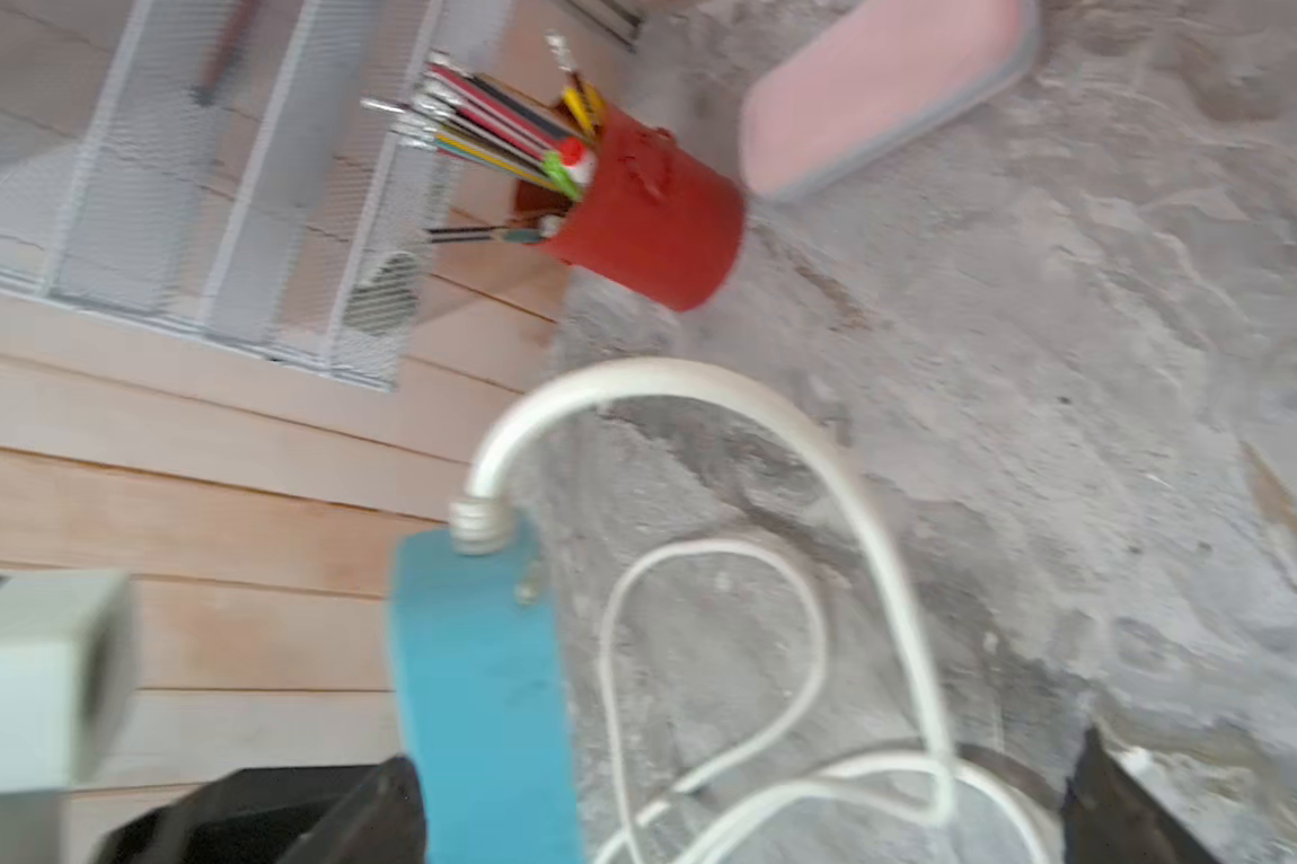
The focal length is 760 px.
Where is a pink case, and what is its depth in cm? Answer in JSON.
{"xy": [940, 43], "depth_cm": 35.9}
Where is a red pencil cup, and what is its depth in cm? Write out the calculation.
Location: (653, 221)
Endpoints: (620, 285), (686, 153)
Apparent span = sqrt((686 - 620)^2 + (285 - 153)^2) = 148 px
Real span: about 8.4 cm
Depth = focal length * real span / apparent span = 760 * 8.4 / 148 = 43.1 cm
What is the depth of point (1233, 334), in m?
0.276
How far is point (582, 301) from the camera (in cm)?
60.4
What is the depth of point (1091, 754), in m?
0.091
